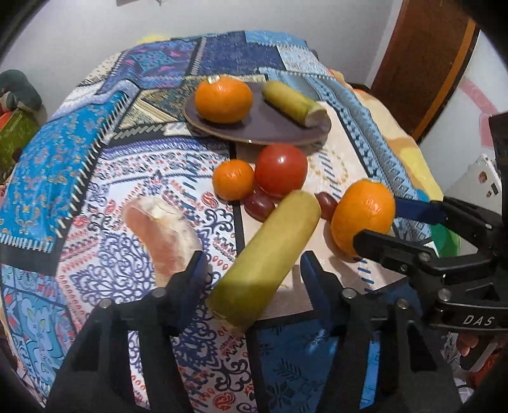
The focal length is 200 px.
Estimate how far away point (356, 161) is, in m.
0.226
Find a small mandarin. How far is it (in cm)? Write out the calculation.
Pixel: (233, 179)
Opposite edges: (212, 180), (254, 180)
Size in pixels = 254 - 212 = 42 px
Real size ~ 3.5 cm
Depth = focal length * real size / size in pixels = 200 * 3.5 / 42 = 16.7 cm
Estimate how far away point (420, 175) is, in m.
0.233
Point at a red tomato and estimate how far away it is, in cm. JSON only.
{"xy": [280, 169], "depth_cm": 15.6}
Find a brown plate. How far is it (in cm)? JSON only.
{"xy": [273, 126], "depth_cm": 23.0}
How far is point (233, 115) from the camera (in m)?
0.193
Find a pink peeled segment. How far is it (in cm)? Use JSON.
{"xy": [162, 227], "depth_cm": 13.3}
